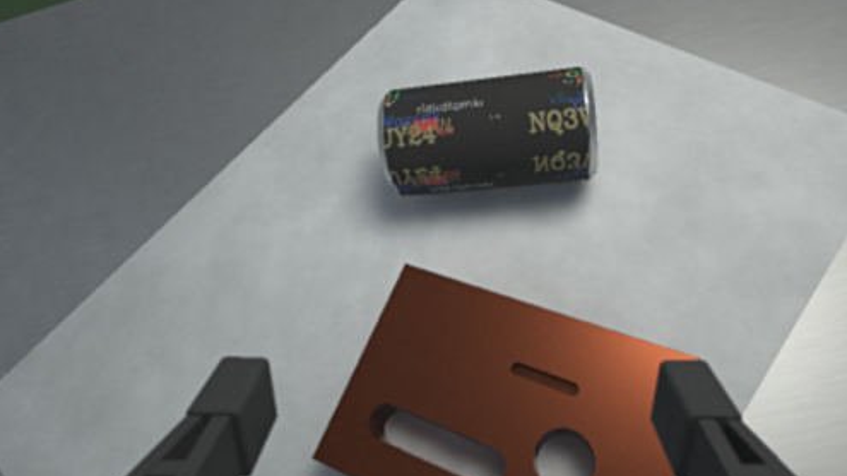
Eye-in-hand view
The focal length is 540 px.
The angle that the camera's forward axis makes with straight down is 31°.
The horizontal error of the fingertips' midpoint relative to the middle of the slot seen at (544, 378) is 36mm.
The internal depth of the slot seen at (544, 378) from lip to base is 7mm.
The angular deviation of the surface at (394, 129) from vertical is 67°.
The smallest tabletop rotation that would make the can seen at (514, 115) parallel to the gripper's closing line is 0°.
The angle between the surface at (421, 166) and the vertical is 26°.
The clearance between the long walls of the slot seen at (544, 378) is 7mm.
